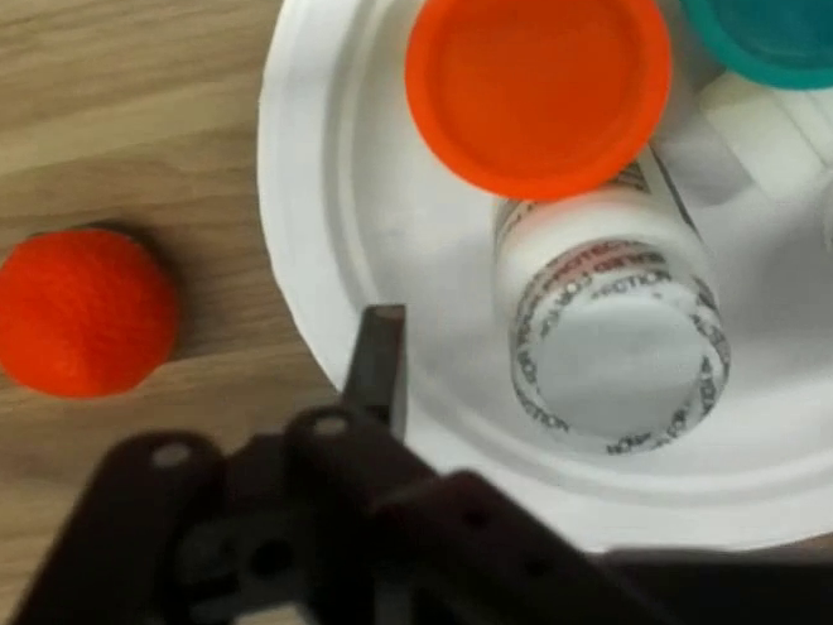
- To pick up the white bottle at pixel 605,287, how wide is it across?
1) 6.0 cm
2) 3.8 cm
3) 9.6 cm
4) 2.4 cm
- 2)
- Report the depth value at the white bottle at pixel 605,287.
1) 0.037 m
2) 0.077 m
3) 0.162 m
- 3)
